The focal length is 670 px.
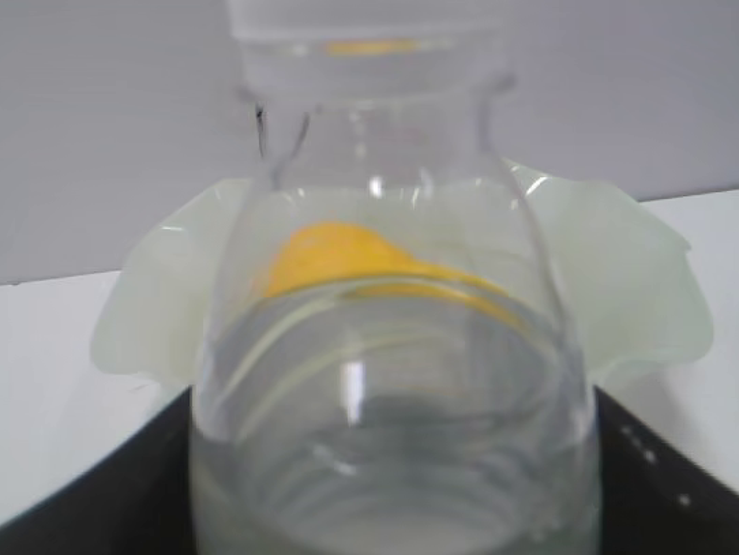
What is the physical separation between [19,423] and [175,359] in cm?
8.0

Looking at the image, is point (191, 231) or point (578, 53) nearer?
point (191, 231)

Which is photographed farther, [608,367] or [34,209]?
[34,209]

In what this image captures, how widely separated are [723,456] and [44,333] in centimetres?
28.2

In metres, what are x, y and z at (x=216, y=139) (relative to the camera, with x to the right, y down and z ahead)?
(-0.077, -0.069, 0.335)

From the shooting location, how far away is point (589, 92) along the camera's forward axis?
0.364m

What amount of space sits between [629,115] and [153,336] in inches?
11.35

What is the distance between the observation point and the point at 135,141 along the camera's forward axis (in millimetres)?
328

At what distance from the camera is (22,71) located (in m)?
0.302

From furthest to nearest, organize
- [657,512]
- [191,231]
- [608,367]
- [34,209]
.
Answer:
[34,209] → [191,231] → [608,367] → [657,512]

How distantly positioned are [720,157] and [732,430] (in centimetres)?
22.8

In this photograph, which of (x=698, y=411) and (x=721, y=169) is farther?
(x=721, y=169)

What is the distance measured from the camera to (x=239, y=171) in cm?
34.6

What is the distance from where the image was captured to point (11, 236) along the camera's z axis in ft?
1.117

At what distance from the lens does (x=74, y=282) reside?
1.144ft

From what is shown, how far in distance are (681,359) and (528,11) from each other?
20.8 cm

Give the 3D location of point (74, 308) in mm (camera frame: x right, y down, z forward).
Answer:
(-142, 15, 327)

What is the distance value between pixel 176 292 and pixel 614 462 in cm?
19.4

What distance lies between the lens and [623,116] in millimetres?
378

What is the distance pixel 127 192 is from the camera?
340mm

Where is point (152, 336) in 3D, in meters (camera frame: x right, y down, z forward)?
(-0.074, 0.020, 0.231)

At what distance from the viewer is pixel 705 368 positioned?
266mm

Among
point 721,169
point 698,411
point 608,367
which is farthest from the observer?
point 721,169
